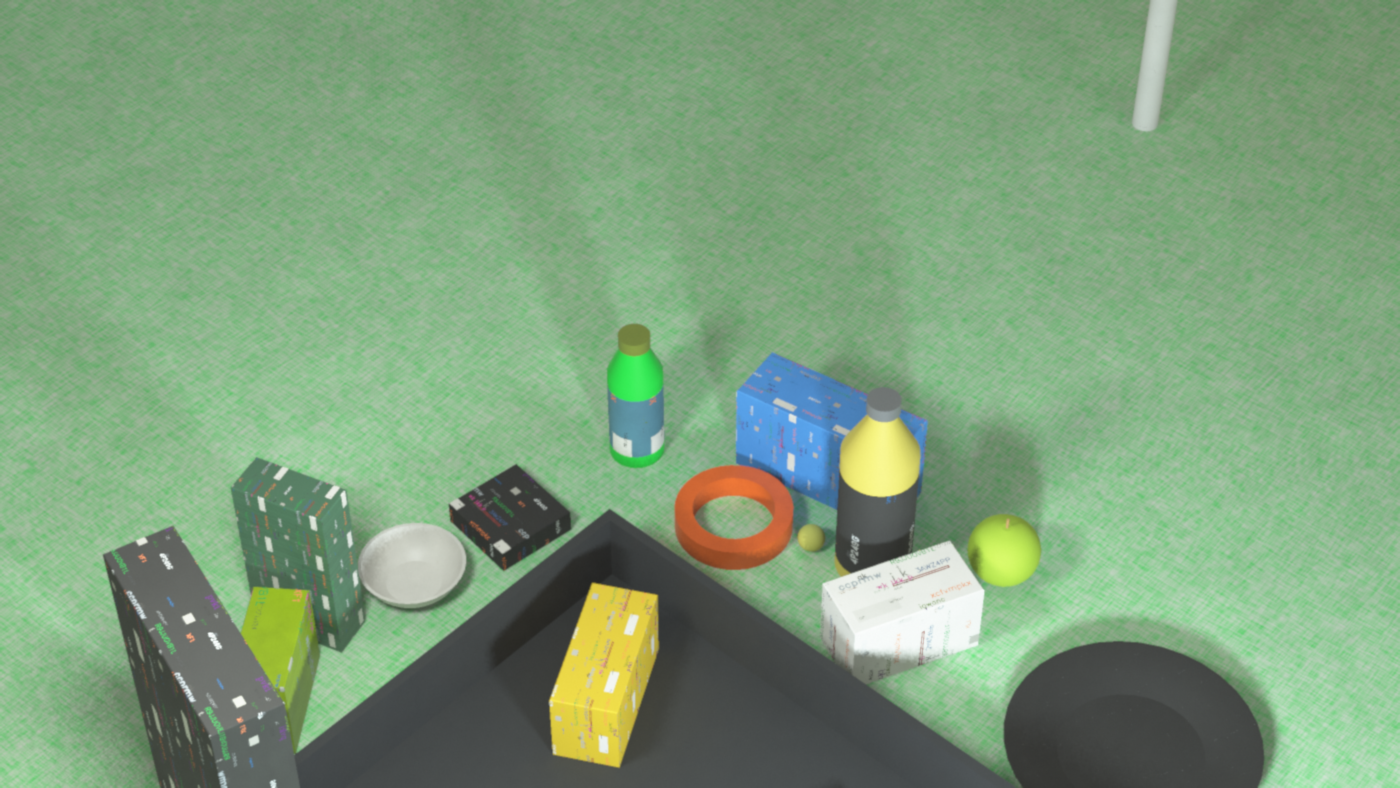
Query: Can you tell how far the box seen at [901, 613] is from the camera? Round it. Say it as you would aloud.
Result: Two hundred eighteen centimetres.
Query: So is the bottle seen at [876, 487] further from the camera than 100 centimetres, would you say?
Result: Yes.
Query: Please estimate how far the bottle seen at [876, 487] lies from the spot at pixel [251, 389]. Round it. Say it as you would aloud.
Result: Sixty-six centimetres.
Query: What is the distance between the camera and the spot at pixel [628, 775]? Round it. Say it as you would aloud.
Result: Two hundred fifteen centimetres.
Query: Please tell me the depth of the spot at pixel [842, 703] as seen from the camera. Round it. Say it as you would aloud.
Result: Two hundred fifteen centimetres.
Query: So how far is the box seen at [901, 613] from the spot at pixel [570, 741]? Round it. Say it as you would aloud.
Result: Thirty centimetres.
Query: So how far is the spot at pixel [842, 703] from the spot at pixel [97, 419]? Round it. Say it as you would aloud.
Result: Eighty centimetres.
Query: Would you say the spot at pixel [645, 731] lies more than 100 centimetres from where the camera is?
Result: Yes.
